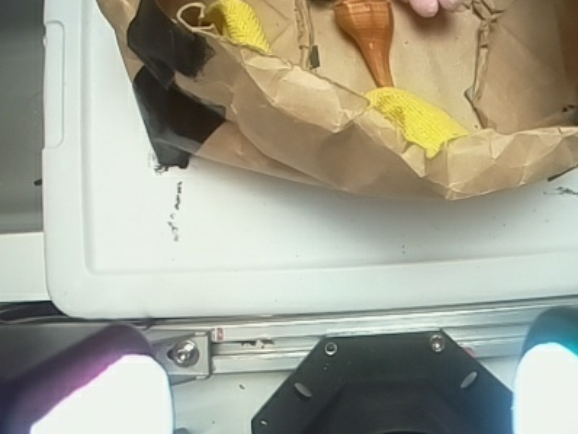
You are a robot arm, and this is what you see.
<question>how far the white plastic lid at pixel x=363, y=235 from the spot at x=465, y=71
(Unit: cm)</question>
<answer>11.7</answer>
<question>Give me the depth of the spot at x=265, y=240. (Unit: cm)</question>
<answer>28.7</answer>
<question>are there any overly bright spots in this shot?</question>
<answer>yes, the bottom left and bottom right corners have blown-out white areas.</answer>
<question>Estimate how far from the lens the yellow cloth at pixel x=418, y=119 is. (Unit: cm)</question>
<answer>25.0</answer>
<question>Report the point-to-point distance between the yellow cloth at pixel x=418, y=119 and the spot at x=410, y=306. (Unit: cm)</question>
<answer>10.9</answer>
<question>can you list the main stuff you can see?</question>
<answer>brown paper bag, yellow fabric pieces, brown wooden-looking object, white plastic surface, metal rail, black gripper parts</answer>
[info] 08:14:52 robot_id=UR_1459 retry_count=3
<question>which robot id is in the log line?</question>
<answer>the robot id in the log line is UR_1459.</answer>
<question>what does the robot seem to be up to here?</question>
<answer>it seems to be reaching toward or working around an open brown paper bag with some items in it.</answer>
